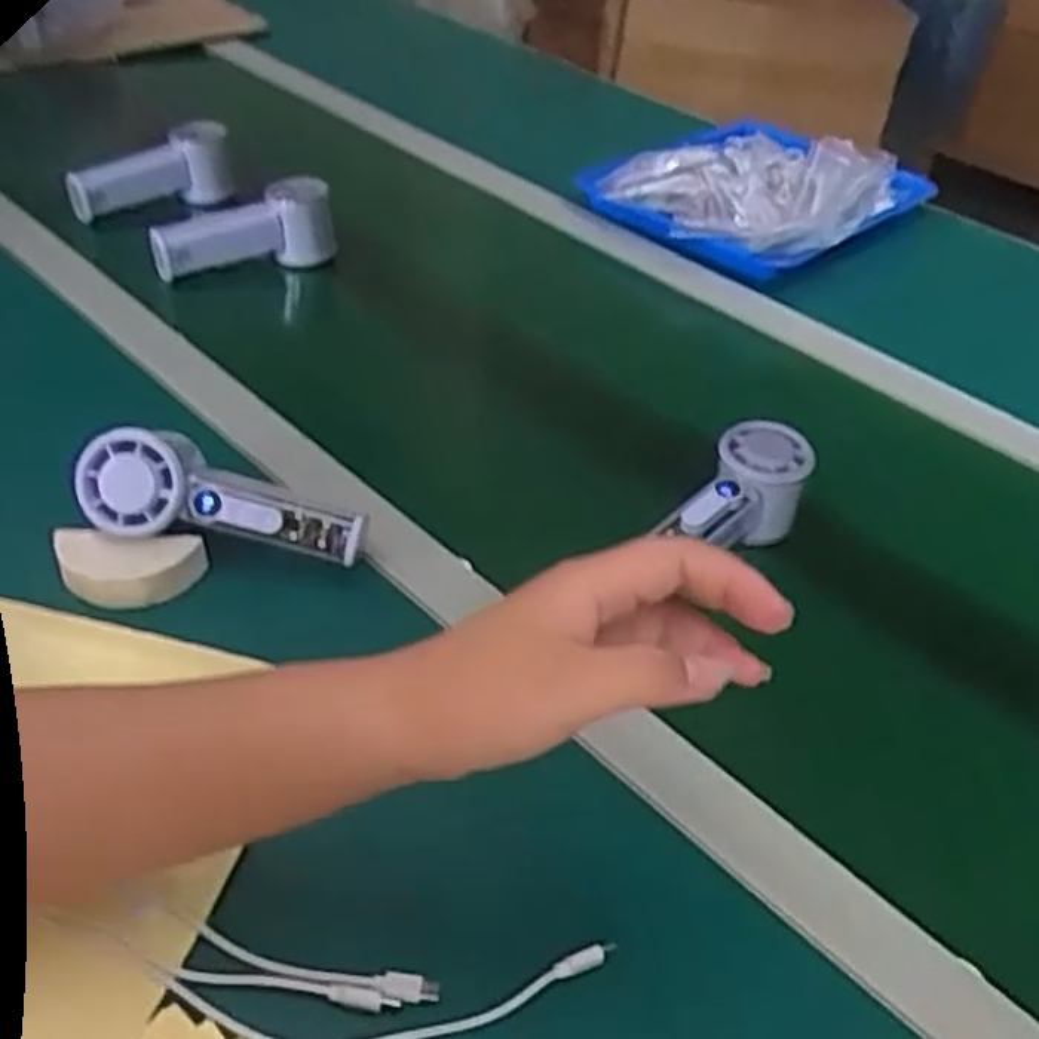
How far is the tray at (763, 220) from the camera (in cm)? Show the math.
Opposite edges: (576, 180), (934, 193)
Actual size ≈ 36.8 cm
Size in pixels = √((934 - 576)² + (193 - 180)²) = 358 px
Focal length ≈ 1090 px
Distance = focal length · actual size / size in pixels = 1090 · 36.8 / 358 = 112.0 cm
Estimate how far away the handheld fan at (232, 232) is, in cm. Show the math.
Opposite edges: (150, 245), (332, 218)
Actual size ≈ 15.6 cm
Size in pixels = √((332 - 150)² + (245 - 218)²) = 184 px
Distance = focal length · actual size / size in pixels = 1090 · 15.6 / 184 = 92.4 cm
